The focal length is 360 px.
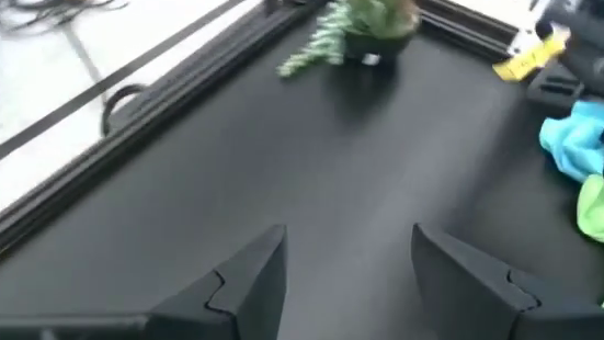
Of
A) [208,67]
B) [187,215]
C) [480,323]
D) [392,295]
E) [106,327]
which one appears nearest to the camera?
[106,327]

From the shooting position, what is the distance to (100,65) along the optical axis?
1.752m

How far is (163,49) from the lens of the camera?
71.69 inches

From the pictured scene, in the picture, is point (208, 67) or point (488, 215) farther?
point (208, 67)

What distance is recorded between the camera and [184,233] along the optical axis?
0.346m

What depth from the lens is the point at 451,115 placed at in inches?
16.97

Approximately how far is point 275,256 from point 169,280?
0.273m

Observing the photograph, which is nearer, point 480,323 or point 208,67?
point 480,323

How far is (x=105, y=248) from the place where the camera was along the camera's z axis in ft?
1.108

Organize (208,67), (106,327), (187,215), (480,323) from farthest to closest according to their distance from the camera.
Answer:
(208,67)
(187,215)
(480,323)
(106,327)

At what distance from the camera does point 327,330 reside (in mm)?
293

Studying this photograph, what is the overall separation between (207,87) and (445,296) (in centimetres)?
42.2

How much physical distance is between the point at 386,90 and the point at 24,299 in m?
0.434

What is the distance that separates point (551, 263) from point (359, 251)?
186 millimetres

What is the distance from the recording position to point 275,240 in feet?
0.298

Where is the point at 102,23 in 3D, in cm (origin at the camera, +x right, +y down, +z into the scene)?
(-105.4, -77.4, 193.7)

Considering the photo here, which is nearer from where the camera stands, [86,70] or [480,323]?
[480,323]

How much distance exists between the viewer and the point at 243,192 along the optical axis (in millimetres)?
372

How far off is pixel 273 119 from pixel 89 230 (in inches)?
8.81

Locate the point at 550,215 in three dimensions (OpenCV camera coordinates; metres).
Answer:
(0.259, 0.047, 0.352)

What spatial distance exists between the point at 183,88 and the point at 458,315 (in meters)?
0.423

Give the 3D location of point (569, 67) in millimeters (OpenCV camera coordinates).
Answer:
(195, -75, 248)

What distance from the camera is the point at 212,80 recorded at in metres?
0.453
